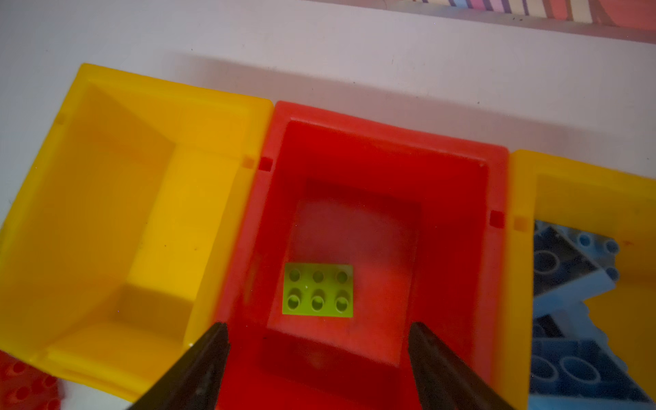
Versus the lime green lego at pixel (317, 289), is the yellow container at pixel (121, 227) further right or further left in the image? left
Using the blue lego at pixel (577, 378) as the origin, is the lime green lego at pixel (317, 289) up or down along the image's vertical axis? up
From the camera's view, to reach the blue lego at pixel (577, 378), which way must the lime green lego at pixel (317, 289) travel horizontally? right
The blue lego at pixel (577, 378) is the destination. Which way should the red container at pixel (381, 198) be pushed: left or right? right
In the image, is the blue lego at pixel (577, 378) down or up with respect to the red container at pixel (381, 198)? down
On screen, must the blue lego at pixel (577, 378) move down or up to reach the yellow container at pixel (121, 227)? up
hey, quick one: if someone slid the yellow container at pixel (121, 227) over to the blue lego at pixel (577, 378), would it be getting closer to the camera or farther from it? closer
